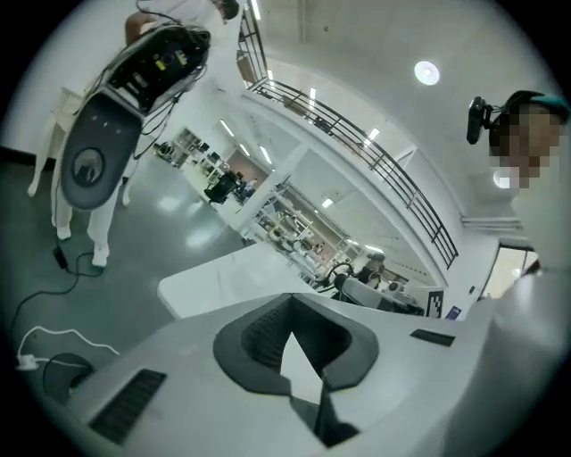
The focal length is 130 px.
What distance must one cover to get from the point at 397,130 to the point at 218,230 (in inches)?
225.05

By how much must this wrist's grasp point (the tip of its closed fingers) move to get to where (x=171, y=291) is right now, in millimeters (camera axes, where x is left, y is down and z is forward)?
(219, 62, 75)

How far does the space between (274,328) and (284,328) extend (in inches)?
0.56

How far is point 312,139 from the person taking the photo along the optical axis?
2.537 metres

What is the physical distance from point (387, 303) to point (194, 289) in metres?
0.340

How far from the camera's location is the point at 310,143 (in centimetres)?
254.5

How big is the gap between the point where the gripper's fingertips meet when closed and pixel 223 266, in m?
0.339

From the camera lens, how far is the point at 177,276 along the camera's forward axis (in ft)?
0.727

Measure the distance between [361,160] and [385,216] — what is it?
138.6 centimetres

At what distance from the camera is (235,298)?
0.997 feet

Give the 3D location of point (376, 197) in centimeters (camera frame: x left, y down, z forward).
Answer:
(-182.0, -62.4, 247.0)

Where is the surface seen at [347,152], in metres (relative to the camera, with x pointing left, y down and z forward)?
(-1.193, -1.542, 2.412)

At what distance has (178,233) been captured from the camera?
4.358ft

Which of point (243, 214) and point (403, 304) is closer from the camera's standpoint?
point (403, 304)

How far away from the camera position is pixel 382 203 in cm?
246.3

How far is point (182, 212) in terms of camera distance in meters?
1.697

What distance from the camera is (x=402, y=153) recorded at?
3.435 meters

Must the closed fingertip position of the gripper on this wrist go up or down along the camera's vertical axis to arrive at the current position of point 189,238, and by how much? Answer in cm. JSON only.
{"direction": "down", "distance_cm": 8.0}

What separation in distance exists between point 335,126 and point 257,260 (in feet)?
12.041

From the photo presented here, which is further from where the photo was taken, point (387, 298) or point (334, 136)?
point (334, 136)

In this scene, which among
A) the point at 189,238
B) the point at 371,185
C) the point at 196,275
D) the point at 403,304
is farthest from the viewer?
the point at 371,185

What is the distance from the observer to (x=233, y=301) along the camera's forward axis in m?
0.289

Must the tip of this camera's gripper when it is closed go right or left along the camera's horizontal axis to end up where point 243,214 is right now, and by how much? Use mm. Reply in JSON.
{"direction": "left", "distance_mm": 923}

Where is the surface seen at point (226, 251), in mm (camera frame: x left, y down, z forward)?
(925, 347, 1875)

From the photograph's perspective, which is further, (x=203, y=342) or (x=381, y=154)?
(x=381, y=154)

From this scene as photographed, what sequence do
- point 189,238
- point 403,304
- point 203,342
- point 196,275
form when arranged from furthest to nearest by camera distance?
point 189,238, point 196,275, point 403,304, point 203,342

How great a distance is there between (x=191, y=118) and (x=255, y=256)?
16.010 feet
